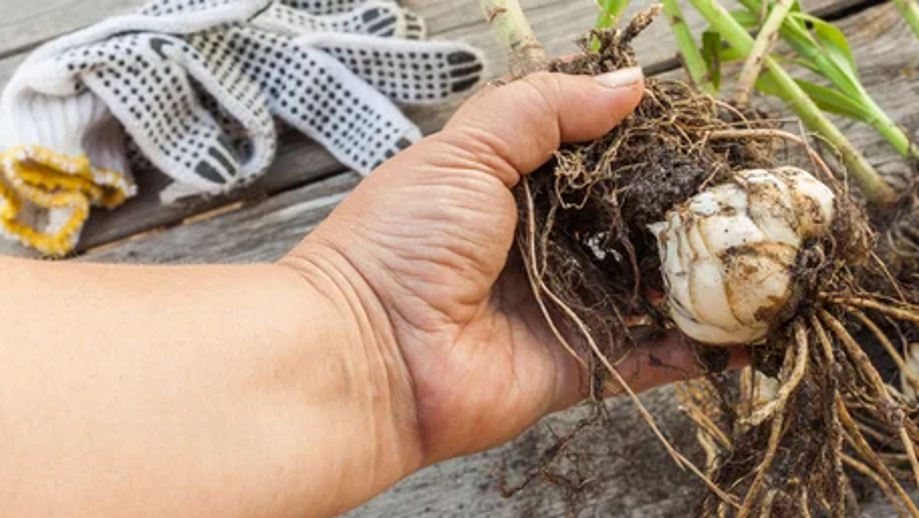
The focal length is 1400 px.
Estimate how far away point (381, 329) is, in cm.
44.6
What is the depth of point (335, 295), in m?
0.435
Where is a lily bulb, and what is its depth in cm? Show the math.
Location: (740, 252)
Edge pixels: (680, 329), (807, 172)
Span in pixels = √((807 - 680)² + (329 - 172)²) = 202 px
True span ≈ 6.0 cm
Depth = focal length · true span / span in pixels = 1400 · 6.0 / 202 = 41.6 cm
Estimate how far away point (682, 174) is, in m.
0.433
